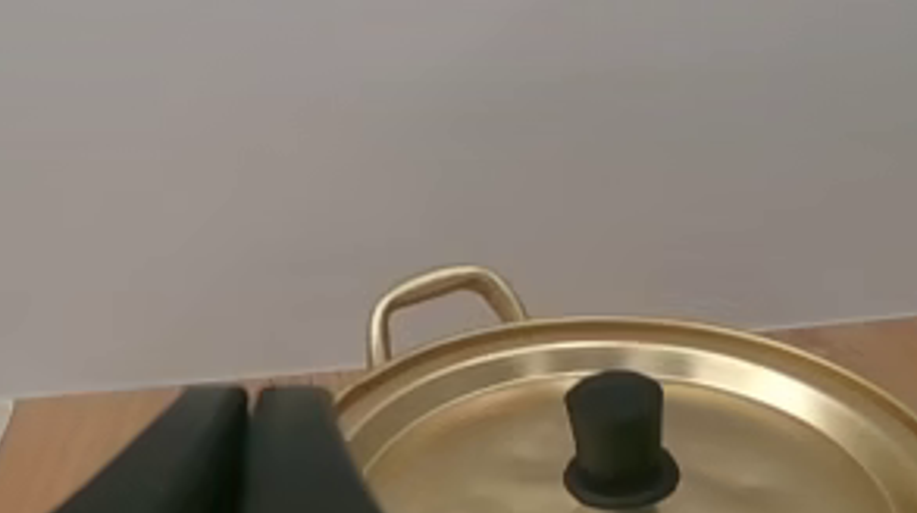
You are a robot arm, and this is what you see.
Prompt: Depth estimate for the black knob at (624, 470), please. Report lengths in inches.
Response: 11.4 inches.

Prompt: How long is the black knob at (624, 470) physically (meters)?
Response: 0.032 meters.

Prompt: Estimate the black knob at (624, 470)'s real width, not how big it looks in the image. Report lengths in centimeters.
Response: 2.1 centimeters.

